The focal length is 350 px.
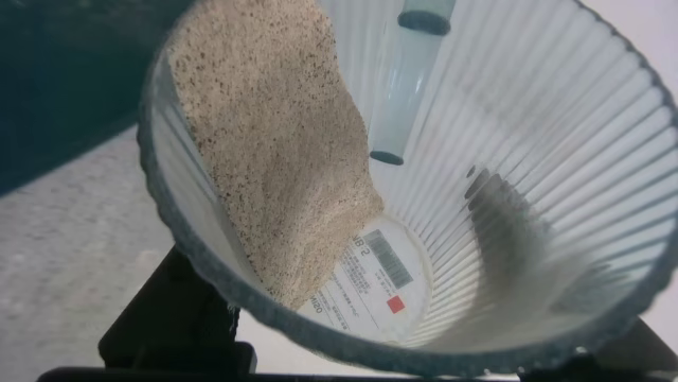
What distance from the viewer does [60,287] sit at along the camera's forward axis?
225mm

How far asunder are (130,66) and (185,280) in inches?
3.04

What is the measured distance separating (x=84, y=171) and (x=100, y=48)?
122mm

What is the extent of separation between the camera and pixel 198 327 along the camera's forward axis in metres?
0.072

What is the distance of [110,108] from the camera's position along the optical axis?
0.337 ft

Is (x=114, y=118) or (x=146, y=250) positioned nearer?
(x=114, y=118)

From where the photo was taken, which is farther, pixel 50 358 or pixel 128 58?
pixel 50 358

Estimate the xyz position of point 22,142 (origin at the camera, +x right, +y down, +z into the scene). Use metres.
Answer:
(-0.079, -0.013, 0.086)

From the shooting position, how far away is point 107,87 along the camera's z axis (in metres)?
0.105

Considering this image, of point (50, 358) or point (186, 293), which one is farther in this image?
point (50, 358)

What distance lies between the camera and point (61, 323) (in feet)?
0.794

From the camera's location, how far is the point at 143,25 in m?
0.119

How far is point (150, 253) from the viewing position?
1.056 feet

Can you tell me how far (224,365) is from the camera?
0.063 m

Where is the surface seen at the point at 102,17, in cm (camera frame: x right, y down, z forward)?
(-7.9, -6.0, 11.5)

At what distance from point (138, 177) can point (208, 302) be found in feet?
0.713
